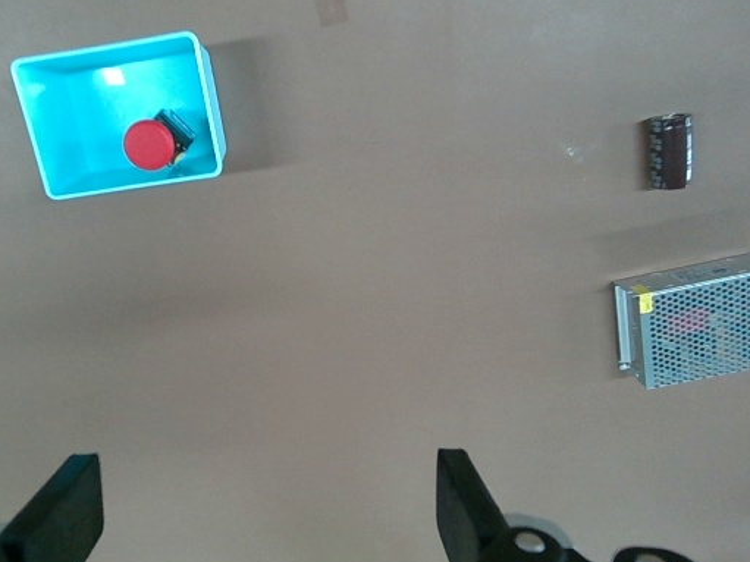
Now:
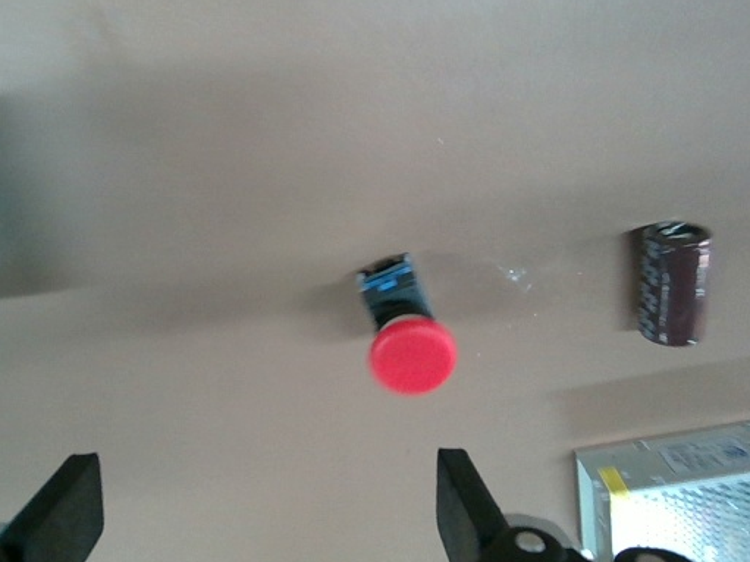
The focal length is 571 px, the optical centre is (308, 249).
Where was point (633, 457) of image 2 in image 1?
[652, 279]
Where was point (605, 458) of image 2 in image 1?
[633, 282]
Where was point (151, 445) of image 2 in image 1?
[330, 281]
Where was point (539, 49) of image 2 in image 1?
[584, 7]
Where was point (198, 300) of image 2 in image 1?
[372, 171]
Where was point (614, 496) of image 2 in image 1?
[641, 296]
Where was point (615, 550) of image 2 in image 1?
[645, 342]
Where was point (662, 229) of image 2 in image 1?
[663, 117]
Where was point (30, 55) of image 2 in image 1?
[288, 13]
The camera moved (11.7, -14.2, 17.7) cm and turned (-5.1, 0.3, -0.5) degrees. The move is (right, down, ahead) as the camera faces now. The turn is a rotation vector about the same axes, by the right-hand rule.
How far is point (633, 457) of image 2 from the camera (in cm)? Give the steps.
Match in image 1: (652, 279)
Lens distortion: small
Corrected for the turn = (652, 279) rotated by (5.1, -0.3, 0.5) degrees = (648, 231)
Shift in y = 231 - 457 = -226 px
Pixels from centre = 231 - 249 = -18 px
Depth = (focal length * move down - pixels from centre * move ahead) / shift = (571 * (-14.2) - (-18) * 17.7) / (-226) = (-8108.2 - (-318.6)) / (-226) = -7789.6 / (-226) = 34.5 cm
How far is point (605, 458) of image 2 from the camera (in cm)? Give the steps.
Match in image 1: (633, 282)
Lens distortion: small
Corrected for the turn = (633, 282) rotated by (5.1, -0.3, 0.5) degrees = (629, 234)
Shift in y = 234 - 458 = -224 px
Pixels from centre = 234 - 249 = -15 px
Depth = (focal length * move down - pixels from centre * move ahead) / shift = (571 * (-14.2) - (-15) * 17.7) / (-224) = (-8108.2 - (-265.5)) / (-224) = -7842.7 / (-224) = 35.0 cm
